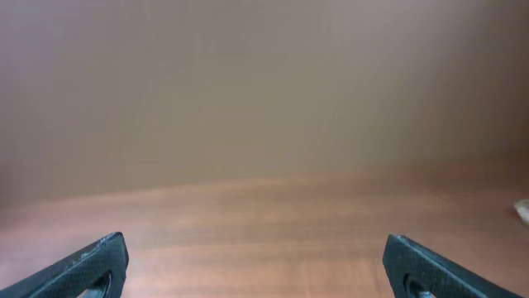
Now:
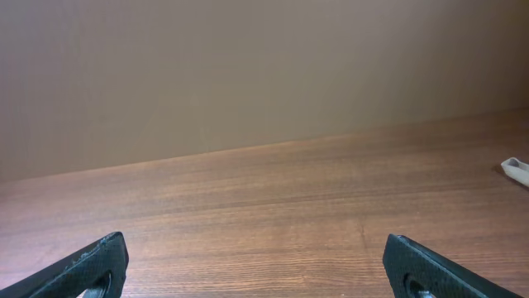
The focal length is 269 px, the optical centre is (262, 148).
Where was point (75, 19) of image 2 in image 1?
[103, 56]
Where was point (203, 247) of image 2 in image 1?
[215, 282]
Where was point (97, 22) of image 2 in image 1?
[122, 59]
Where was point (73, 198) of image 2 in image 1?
[86, 225]
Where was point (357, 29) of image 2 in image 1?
[366, 71]
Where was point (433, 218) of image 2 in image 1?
hidden
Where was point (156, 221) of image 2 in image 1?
[168, 253]
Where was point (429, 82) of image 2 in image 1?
[437, 121]
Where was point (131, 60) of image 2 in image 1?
[150, 94]
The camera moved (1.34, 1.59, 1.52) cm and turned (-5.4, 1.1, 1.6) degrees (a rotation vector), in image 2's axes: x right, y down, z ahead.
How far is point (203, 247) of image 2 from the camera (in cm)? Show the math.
In image 1: (215, 282)
Lens distortion: small
Corrected for the turn = (215, 282) rotated by (5.4, -1.1, -1.6) degrees = (215, 253)
Parallax in x = 215 - 203 = 12 px
Pixels from centre = 215 - 262 = -47 px
Depth = (focal length × move right - pixels from centre × move ahead) / parallax = (269 × 1.34 - (-47) × 1.52) / 12 = (360.46 - (-71.44)) / 12 = 431.9 / 12 = 36.0 cm
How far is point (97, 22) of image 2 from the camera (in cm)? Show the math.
In image 1: (122, 59)
Lens distortion: small
Corrected for the turn = (122, 59) rotated by (5.4, -1.1, -1.6) degrees = (107, 33)
Parallax in y = 33 - 22 = 11 px
Pixels from centre = 33 - 148 = -115 px
Depth = (focal length × move down - pixels from centre × move ahead) / parallax = (269 × 1.59 - (-115) × 1.52) / 11 = (427.71 - (-174.8)) / 11 = 602.51 / 11 = 54.8 cm
